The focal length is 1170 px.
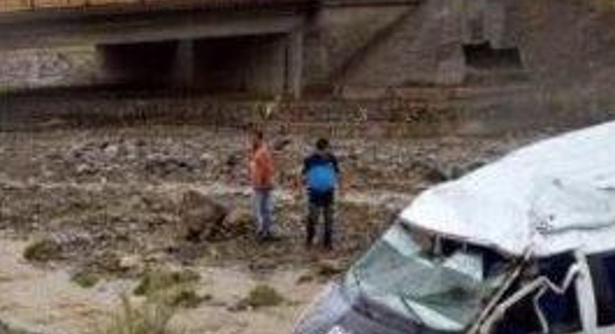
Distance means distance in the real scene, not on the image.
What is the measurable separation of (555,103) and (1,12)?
1760cm

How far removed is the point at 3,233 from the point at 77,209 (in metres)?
1.94

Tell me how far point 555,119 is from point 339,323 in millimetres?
23104

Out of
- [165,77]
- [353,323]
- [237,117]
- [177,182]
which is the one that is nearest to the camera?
[353,323]

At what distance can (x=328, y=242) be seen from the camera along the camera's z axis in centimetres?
1973

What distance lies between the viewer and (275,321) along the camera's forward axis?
16081mm

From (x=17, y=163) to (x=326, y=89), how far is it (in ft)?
38.7

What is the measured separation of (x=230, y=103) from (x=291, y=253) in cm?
1944

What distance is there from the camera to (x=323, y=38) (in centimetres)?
3916

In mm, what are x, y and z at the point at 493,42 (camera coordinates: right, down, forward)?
(5551, -3765, 36654)

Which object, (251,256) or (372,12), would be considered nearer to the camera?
(251,256)

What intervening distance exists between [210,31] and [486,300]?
29822mm

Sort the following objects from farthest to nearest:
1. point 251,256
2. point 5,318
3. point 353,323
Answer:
point 251,256
point 5,318
point 353,323

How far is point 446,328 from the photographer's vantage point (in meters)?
10.1

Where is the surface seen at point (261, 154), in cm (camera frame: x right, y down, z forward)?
(-76, -21, 1909)

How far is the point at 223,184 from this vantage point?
27.2m

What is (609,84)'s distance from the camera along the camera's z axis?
33283 mm

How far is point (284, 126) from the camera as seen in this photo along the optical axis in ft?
112

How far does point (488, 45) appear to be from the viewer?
121ft

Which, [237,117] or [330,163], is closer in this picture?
[330,163]

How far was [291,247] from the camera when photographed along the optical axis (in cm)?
1998

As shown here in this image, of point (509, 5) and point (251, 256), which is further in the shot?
point (509, 5)

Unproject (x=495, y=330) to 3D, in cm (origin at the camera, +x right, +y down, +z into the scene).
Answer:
(155, 137, 1015)
